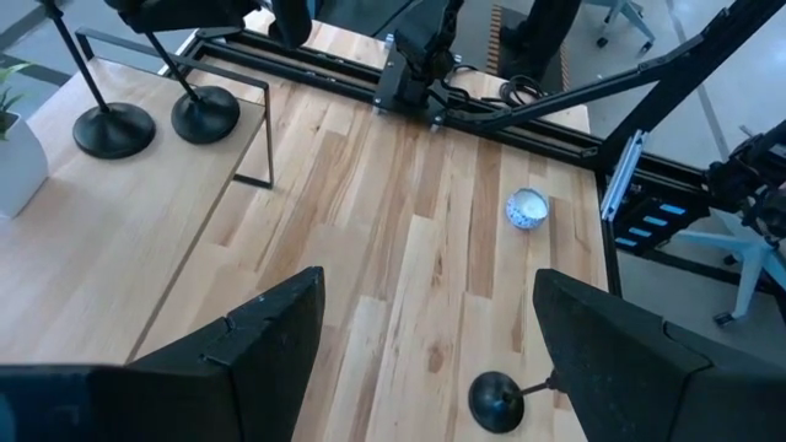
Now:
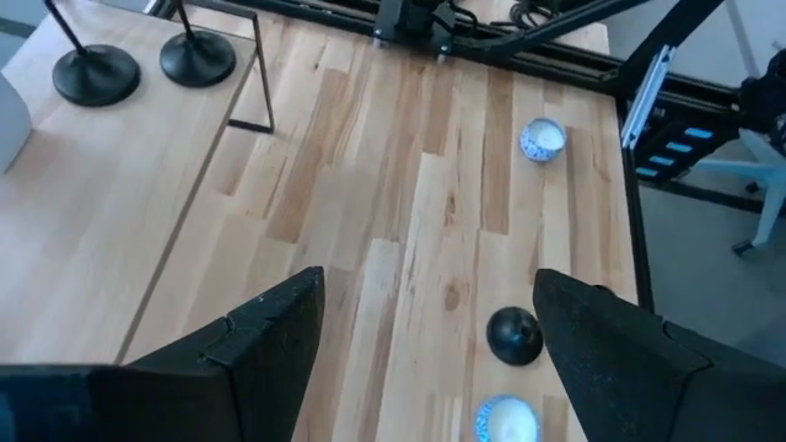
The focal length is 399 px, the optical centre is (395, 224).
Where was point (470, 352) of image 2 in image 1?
[452, 418]
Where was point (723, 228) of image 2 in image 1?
[704, 299]
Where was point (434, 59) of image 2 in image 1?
[427, 128]
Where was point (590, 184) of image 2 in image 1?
[571, 253]
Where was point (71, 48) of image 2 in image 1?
[95, 105]
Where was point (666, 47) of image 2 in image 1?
[639, 131]
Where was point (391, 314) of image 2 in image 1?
[374, 373]
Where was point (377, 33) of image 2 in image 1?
[376, 102]
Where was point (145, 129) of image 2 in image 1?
[154, 182]
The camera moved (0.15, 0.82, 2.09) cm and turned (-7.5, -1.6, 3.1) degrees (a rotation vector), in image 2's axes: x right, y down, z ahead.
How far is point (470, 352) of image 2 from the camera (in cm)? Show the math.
In image 1: (452, 418)
Lens distortion: small
Corrected for the turn = (452, 418) rotated by (7.5, 1.6, -3.1) degrees = (469, 354)
Parallax in y = 354 - 352 = 2 px, too small to triangulate
Estimated depth ≈ 46.4 cm
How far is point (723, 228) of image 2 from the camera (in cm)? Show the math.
In image 1: (704, 299)
Lens distortion: small
Corrected for the turn = (704, 299) rotated by (7.5, 1.6, -3.1) degrees = (720, 230)
Parallax in x = 720 - 723 = -3 px, too small to triangulate
Estimated depth ≈ 179.7 cm
